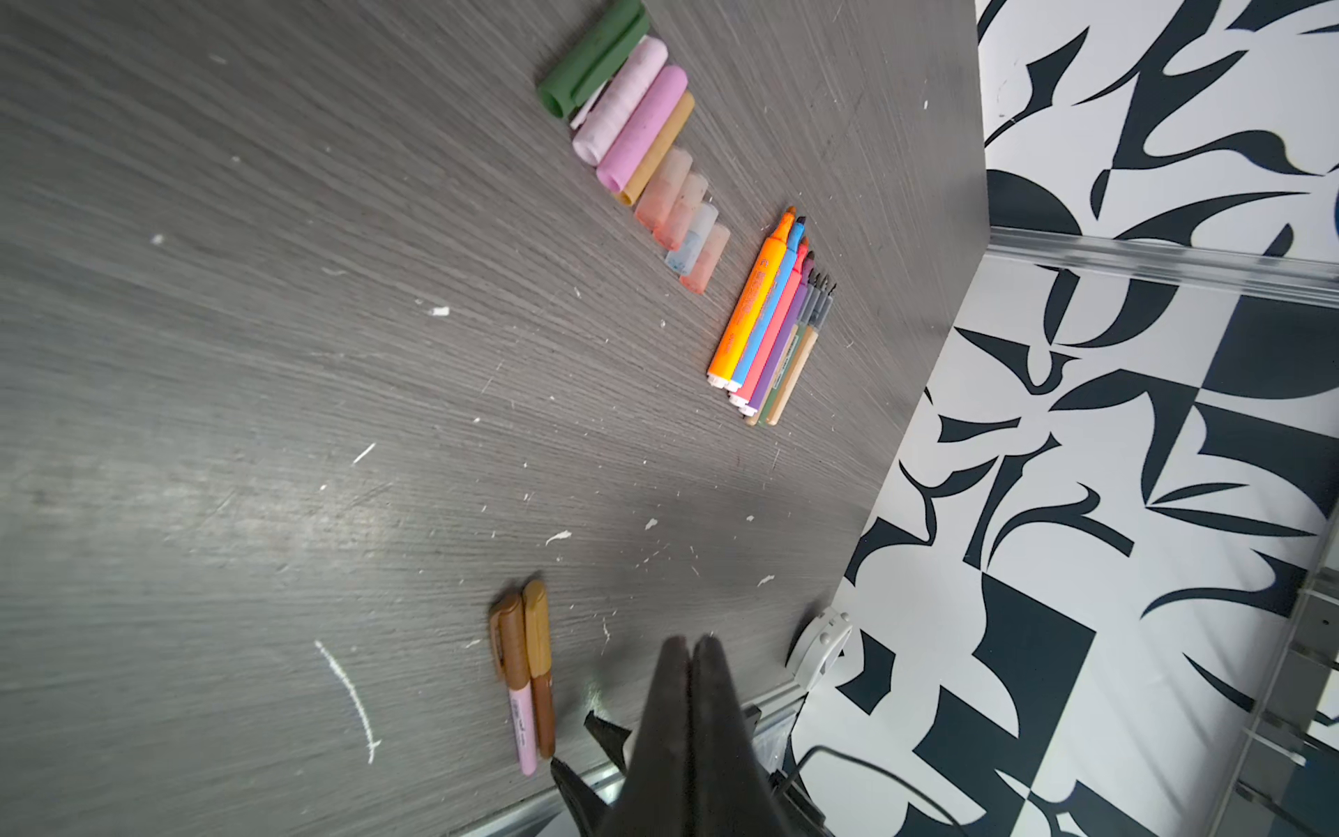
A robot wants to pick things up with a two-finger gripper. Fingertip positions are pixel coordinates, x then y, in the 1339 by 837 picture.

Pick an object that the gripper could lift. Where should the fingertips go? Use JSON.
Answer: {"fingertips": [[488, 709], [559, 658]]}

